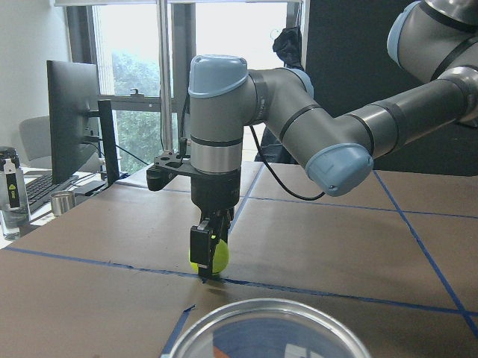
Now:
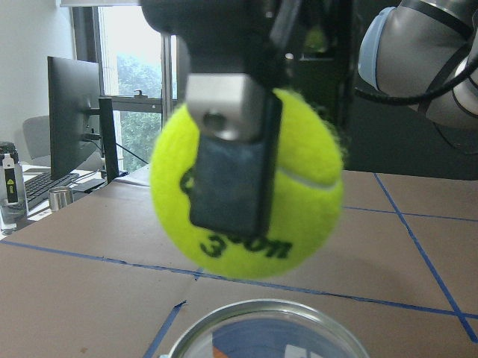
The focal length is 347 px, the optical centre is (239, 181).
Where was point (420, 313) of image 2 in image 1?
[425, 313]
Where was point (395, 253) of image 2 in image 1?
[398, 252]
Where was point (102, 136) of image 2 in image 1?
[102, 139]
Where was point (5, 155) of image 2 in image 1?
[6, 160]
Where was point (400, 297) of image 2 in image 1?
[405, 296]
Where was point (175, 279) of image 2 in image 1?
[183, 283]
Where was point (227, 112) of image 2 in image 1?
moved
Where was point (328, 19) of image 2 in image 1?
moved
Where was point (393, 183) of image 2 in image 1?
[393, 180]
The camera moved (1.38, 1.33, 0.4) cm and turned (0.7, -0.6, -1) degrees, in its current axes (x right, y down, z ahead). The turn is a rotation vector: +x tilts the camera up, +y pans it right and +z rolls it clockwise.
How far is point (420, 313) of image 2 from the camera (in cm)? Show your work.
Same point in image 1: (425, 313)
Lens distortion: small
Without the rotation = (425, 313) rotated by (-0.7, 0.6, 1) degrees = (428, 322)
Disparity in y = 322 − 313 = 9 px, too small to triangulate
Depth ≈ 49.9 cm
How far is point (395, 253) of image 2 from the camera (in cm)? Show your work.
Same point in image 1: (398, 252)
Lens distortion: small
Without the rotation = (398, 252) rotated by (-0.7, 0.6, 1) degrees = (402, 260)
Disparity in x = 402 − 395 = 7 px, too small to triangulate
Depth ≈ 67.1 cm
